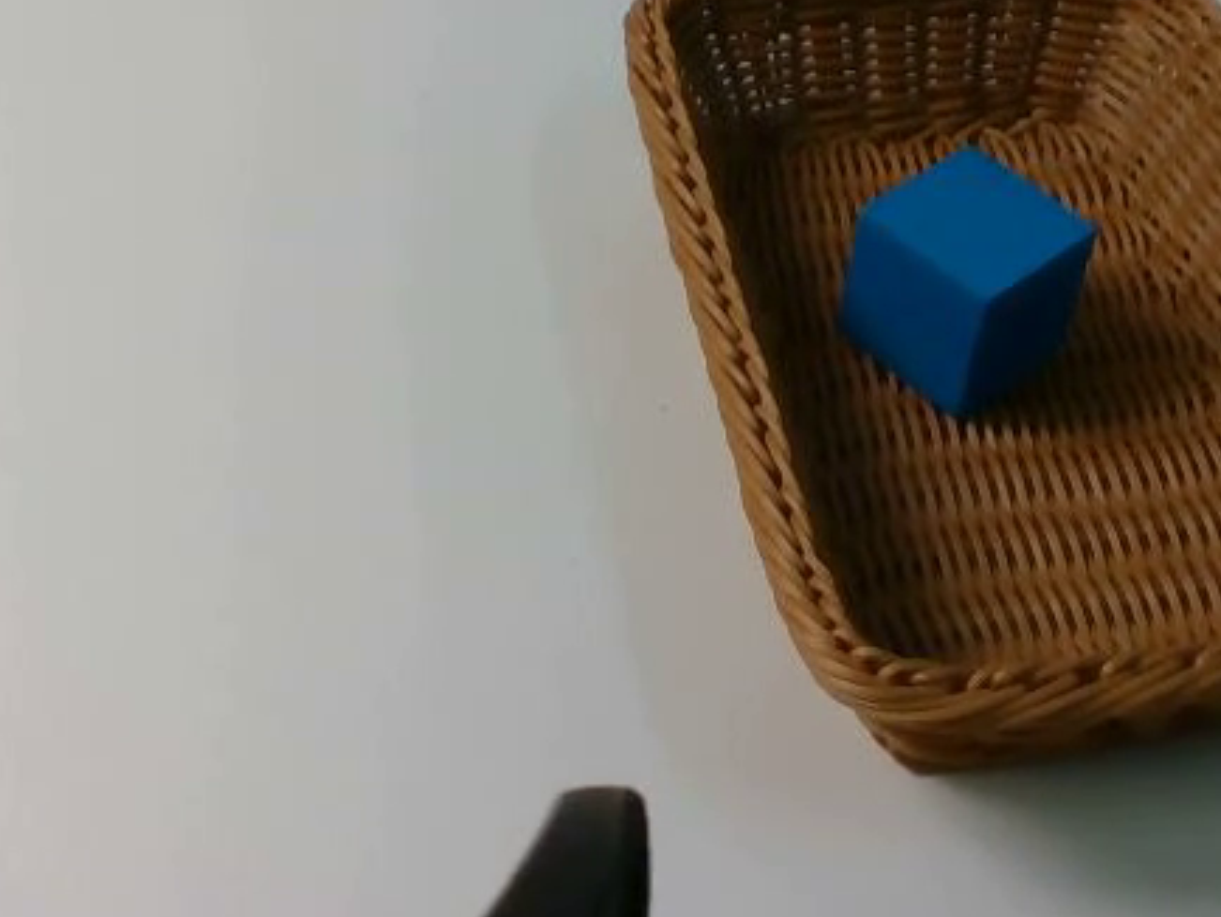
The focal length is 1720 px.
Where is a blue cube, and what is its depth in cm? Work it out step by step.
Pixel: (960, 279)
Edge pixels: (895, 373), (1029, 182)
Apparent size = √((1029 − 895)² + (373 − 182)²) = 233 px
Real size ≈ 7.0 cm
Depth = focal length × real size / apparent size = 1720 × 7.0 / 233 = 51.7 cm
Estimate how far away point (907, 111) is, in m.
0.61
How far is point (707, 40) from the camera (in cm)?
58.2
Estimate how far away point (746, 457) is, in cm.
44.1
